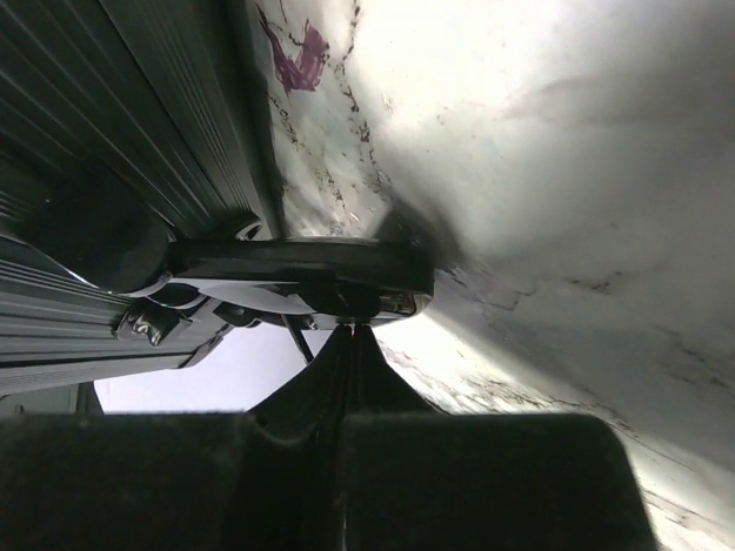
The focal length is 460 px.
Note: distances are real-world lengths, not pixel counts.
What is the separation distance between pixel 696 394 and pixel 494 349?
0.060 m

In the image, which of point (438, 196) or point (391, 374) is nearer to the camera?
point (438, 196)

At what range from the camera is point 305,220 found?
0.181 meters

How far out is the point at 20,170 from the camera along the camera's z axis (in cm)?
6.0

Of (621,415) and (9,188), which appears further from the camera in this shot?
(621,415)

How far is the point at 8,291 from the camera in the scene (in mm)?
79

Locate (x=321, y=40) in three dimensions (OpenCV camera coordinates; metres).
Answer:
(-0.007, -0.035, 0.068)

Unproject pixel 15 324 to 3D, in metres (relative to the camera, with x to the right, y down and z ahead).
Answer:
(-0.068, 0.010, 0.089)

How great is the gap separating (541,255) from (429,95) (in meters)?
0.028

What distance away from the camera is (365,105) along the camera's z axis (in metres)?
0.074

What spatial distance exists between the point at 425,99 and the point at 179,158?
0.052 m

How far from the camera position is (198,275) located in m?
0.080

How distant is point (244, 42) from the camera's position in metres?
0.091

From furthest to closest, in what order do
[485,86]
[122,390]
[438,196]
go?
[122,390] > [438,196] > [485,86]

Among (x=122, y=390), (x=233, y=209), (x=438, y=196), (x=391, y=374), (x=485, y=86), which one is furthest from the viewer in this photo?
(x=122, y=390)

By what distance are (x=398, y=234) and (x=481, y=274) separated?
27 mm

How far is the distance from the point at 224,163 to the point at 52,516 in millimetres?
88

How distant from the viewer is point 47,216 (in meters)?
0.067

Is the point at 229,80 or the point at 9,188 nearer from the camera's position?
the point at 9,188

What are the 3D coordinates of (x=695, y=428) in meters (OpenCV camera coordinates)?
(0.053, 0.025, 0.072)

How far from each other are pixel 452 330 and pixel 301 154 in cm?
6.8

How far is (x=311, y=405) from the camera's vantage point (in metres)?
0.084

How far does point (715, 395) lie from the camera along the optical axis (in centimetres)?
6.1
